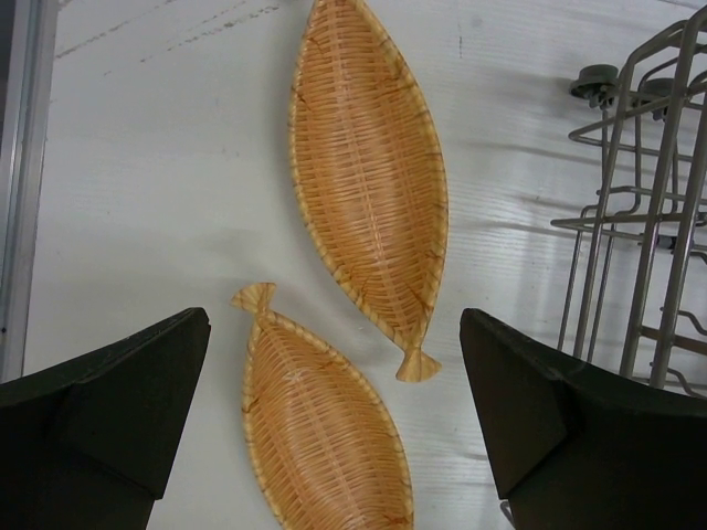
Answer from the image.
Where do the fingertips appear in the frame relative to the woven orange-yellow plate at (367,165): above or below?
below
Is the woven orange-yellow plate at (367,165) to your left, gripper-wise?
nope
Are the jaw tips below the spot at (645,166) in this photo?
yep
